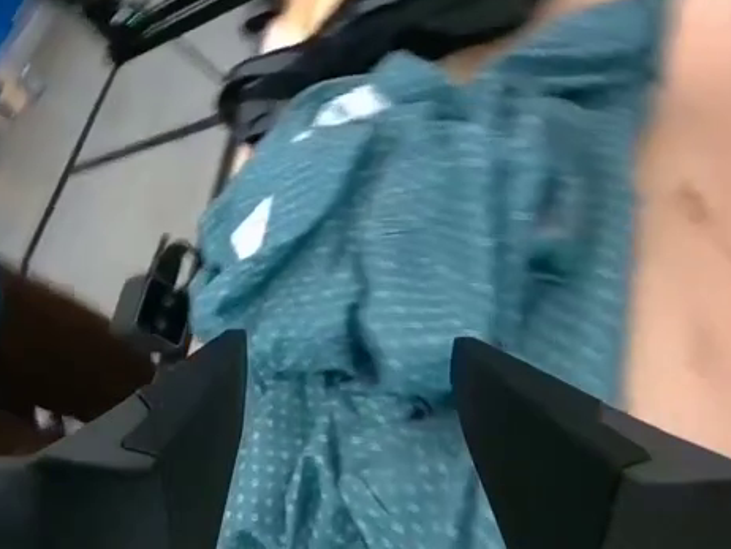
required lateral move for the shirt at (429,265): right
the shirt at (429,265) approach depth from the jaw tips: 4in
